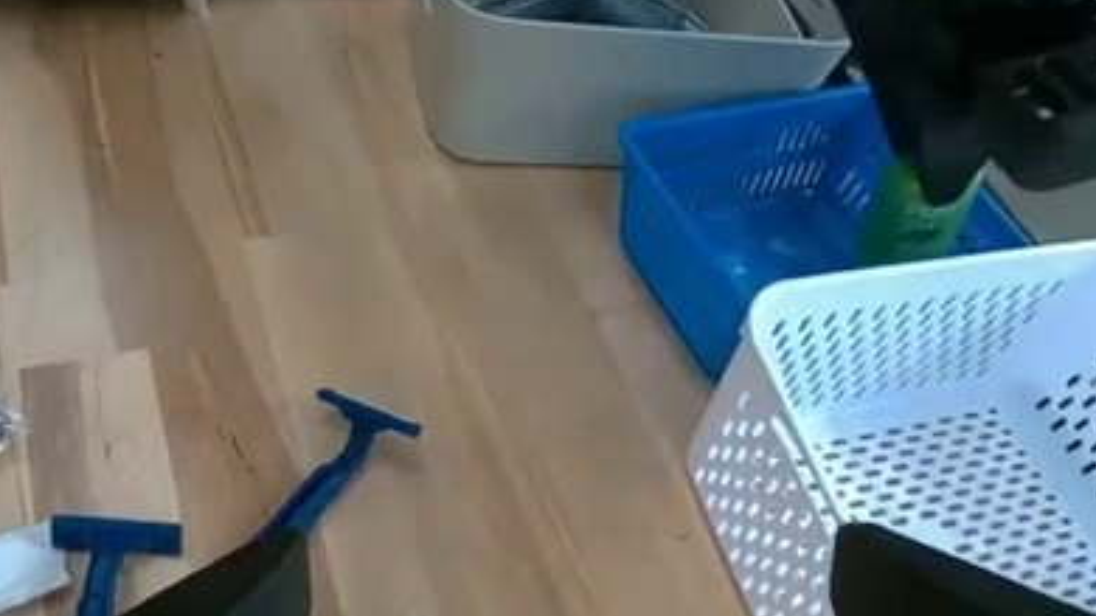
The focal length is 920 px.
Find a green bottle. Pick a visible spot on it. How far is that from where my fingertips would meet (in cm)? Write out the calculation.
Where the fingertips would meet: at (593, 560), depth ≈ 10.9 cm
Green bottle: at (911, 229), depth ≈ 35.2 cm
Forward = object depth - fingertip depth = 35.2 - 10.9 = 24.3 cm
Right of the fingertips ≈ 14.7 cm
Down from the fingertips ≈ -8.6 cm
Distance = sqrt(forward^2 + right^2 + down^2) = sqrt(24.3^2 + 14.7^2 + (-8.6)^2) = 29.7 cm
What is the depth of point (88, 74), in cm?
41.0
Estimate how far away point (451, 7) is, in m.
0.364
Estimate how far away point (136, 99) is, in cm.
40.7
